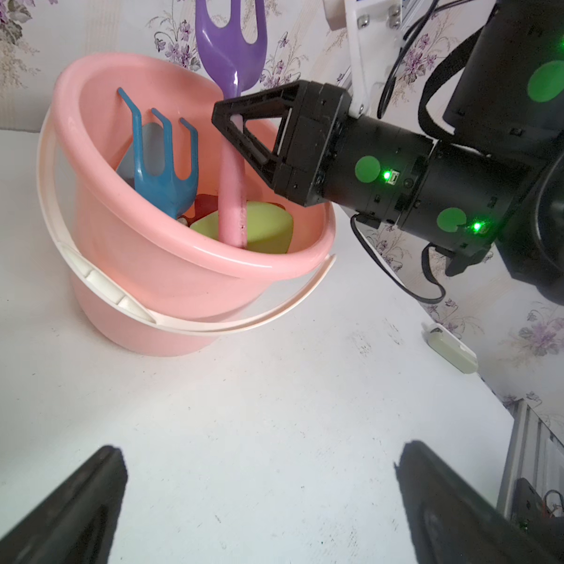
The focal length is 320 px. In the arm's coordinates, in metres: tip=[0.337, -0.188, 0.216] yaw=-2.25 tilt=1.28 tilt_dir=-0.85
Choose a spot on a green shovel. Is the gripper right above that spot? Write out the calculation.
Green shovel: pixel (265, 226)
Going straight down, the gripper lands at: (123, 544)
Gap right in the image ~ 0.040 m
Gap up in the image ~ 0.213 m
Image right, in the arm's axes = (cos(yaw), sin(yaw)) = (cos(-2.25), sin(-2.25)) = (-0.628, -0.778)
Image up, in the arm's axes = (-sin(yaw), cos(yaw)) = (0.778, -0.628)
Move = gap right * image right + gap up * image up = 0.040 * (-0.628, -0.778) + 0.213 * (0.778, -0.628) = (0.141, -0.165) m
Target = tip + move = (0.337, -0.188) + (0.141, -0.165) = (0.478, -0.353) m
Length of the move = sqrt(0.141**2 + (-0.165)**2) = 0.217 m
Lined up (within 0.02 m)? 0.217 >= 0.02, so no
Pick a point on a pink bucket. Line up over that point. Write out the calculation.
Pink bucket: pixel (210, 293)
Going straight down, the gripper lands at: (123, 544)
Gap right in the image ~ -0.006 m (measured parallel to the ground, though from here the point appears right of the landing spot)
Gap up in the image ~ 0.109 m
Image right, in the arm's axes = (cos(yaw), sin(yaw)) = (cos(-2.25), sin(-2.25)) = (-0.628, -0.778)
Image up, in the arm's axes = (-sin(yaw), cos(yaw)) = (0.778, -0.628)
Move = gap right * image right + gap up * image up = -0.006 * (-0.628, -0.778) + 0.109 * (0.778, -0.628) = (0.089, -0.064) m
Target = tip + move = (0.337, -0.188) + (0.089, -0.064) = (0.426, -0.252) m
Length of the move = sqrt(0.089**2 + (-0.064)**2) = 0.110 m
Lined up before moving (within 0.02 m)? 0.110 >= 0.02, so no
